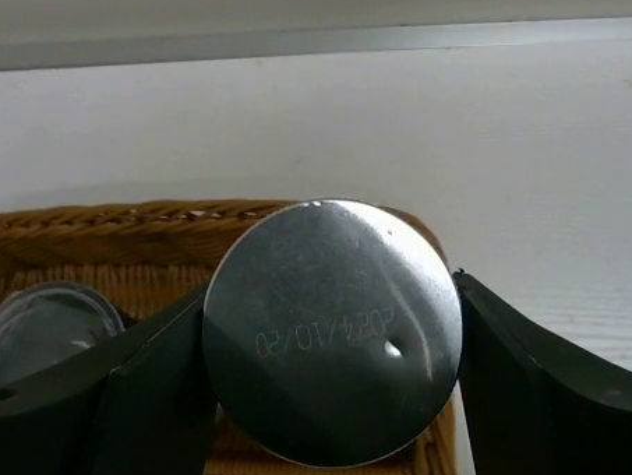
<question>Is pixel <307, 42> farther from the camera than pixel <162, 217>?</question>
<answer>yes</answer>
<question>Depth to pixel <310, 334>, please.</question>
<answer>11.3 centimeters</answer>
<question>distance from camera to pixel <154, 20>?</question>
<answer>40.4 centimeters</answer>
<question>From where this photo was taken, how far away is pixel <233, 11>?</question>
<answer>39.4 centimeters</answer>
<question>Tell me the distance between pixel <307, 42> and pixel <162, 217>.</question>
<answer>17.3 centimeters</answer>
